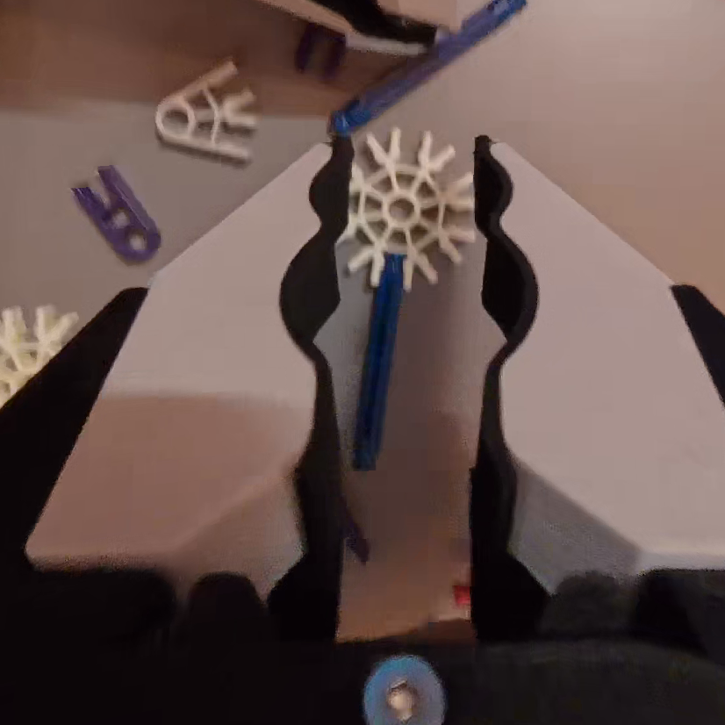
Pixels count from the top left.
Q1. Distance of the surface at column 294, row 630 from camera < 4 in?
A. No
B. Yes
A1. A

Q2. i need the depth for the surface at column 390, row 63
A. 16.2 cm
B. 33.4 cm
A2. A

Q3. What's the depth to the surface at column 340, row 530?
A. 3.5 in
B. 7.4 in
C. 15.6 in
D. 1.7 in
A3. B

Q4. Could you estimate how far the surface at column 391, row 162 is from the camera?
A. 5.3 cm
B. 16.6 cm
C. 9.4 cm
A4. B

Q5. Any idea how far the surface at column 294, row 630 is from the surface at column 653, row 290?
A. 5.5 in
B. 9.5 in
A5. A

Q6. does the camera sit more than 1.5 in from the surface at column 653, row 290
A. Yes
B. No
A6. A

